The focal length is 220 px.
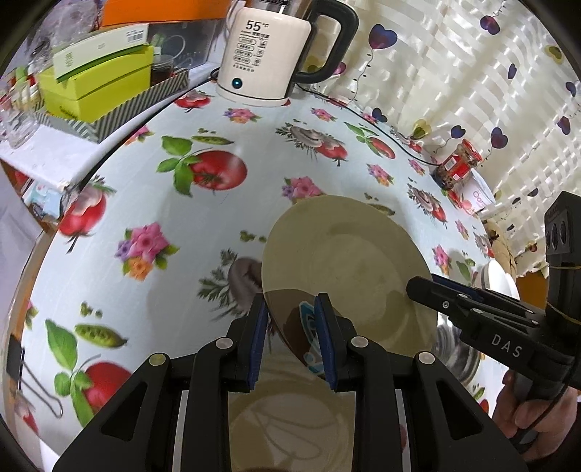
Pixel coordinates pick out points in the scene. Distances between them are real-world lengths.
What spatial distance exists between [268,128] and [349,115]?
25.3 cm

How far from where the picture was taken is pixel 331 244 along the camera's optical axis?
0.521 ft

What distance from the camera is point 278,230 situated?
0.138 metres

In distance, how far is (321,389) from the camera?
15.0 cm

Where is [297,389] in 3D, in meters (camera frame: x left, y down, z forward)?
(-0.007, 0.111, 0.145)

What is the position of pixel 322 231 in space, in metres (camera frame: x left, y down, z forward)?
(-0.024, -0.009, 0.158)

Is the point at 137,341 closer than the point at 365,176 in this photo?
Yes

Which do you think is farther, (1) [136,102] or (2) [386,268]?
(1) [136,102]

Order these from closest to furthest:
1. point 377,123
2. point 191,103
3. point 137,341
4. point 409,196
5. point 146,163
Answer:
point 137,341 → point 146,163 → point 191,103 → point 409,196 → point 377,123

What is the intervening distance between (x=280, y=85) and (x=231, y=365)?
15.73 inches

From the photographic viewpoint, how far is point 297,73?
30.7 cm

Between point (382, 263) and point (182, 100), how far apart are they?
0.371 metres

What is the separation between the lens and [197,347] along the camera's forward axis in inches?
5.74

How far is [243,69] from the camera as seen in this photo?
27.3 cm

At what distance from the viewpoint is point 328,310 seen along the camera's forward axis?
3.92 inches

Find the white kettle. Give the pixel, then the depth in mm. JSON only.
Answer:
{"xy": [265, 55], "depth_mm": 251}

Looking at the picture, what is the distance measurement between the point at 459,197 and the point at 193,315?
0.622 m

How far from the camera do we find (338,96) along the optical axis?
1.507ft
